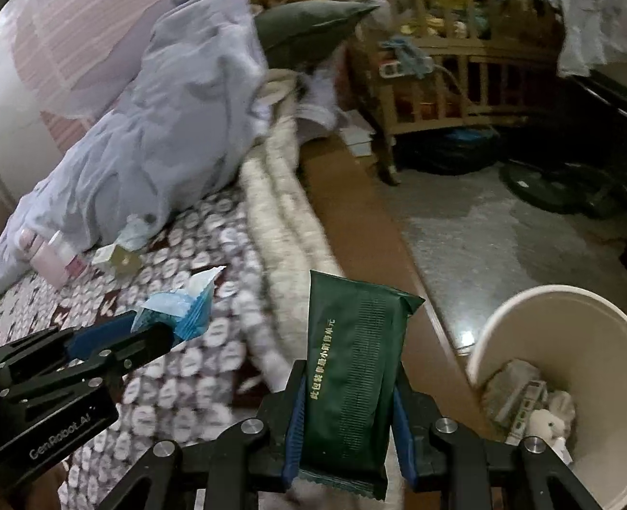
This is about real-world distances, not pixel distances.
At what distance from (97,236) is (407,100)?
956 millimetres

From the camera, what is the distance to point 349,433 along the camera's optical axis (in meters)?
0.087

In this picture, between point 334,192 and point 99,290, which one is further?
point 99,290

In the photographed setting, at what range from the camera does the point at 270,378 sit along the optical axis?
16.0cm

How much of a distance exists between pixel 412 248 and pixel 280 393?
0.799m

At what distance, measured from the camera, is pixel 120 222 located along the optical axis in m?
0.389

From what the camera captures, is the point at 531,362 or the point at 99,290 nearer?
the point at 531,362

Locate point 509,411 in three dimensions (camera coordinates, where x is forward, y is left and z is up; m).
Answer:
(0.325, -0.291, -0.227)

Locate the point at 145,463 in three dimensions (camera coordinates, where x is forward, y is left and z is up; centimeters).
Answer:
(5.5, 4.7, -5.2)

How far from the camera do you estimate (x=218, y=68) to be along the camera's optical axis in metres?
0.284

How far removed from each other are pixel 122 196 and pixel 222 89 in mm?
214

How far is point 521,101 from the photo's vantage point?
2.678ft

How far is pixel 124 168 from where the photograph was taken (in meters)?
0.359

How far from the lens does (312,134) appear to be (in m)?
0.421

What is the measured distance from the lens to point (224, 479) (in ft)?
0.171

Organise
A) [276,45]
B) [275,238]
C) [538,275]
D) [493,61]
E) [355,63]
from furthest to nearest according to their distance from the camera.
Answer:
[355,63] > [493,61] > [538,275] > [276,45] > [275,238]

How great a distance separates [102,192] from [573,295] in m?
0.659

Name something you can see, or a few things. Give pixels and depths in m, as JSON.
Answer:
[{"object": "fluffy cream blanket", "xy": [282, 242], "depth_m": 0.235}, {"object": "grey duvet", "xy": [162, 131], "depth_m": 0.318}, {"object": "wooden crib", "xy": [441, 73], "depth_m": 0.776}, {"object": "grey floor", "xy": [508, 242], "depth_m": 0.751}, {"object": "small box", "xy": [116, 256], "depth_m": 0.338}, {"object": "dark green packet", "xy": [352, 372], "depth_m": 0.095}]
